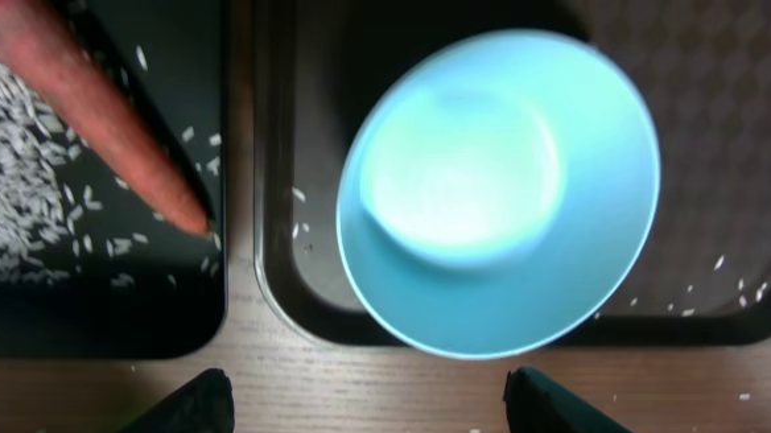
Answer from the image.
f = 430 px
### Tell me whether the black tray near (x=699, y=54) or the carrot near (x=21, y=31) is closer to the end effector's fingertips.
the carrot

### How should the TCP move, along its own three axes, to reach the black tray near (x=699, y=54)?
right 0.150 meters, up 0.062 meters, forward 0.137 meters

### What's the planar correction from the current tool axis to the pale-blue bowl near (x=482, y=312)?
right 0.052 meters, down 0.041 meters

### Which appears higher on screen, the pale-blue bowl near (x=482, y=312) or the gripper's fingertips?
the pale-blue bowl near (x=482, y=312)

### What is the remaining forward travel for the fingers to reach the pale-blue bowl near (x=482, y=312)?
approx. 0.086 meters

